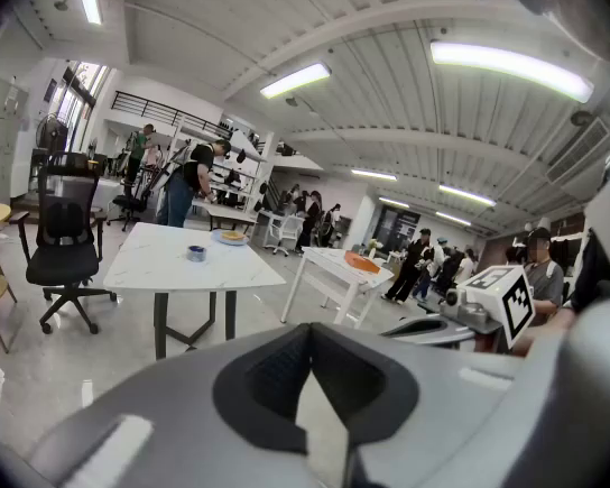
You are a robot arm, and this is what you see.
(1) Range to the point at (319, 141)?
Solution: Approx. 3.95 m.
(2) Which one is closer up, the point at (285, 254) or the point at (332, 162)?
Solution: The point at (285, 254).
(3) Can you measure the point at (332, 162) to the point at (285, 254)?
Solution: Approx. 3.48 m.
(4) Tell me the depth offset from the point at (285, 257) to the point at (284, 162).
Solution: Approx. 2.36 m.
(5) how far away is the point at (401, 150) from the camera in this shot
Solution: Approx. 2.89 m.
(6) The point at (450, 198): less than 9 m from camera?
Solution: Yes.
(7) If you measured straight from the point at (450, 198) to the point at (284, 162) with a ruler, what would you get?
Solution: Approx. 5.59 m.
